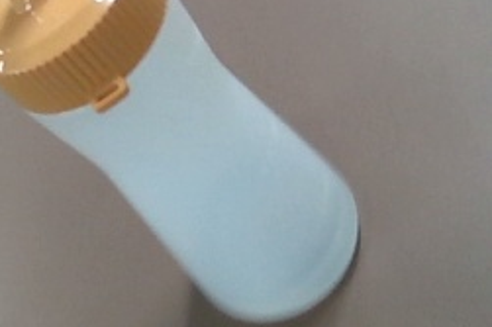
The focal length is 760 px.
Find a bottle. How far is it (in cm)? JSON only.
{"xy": [79, 28], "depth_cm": 18.0}
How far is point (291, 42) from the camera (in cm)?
36.1
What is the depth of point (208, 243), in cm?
25.1
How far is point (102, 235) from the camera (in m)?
0.353
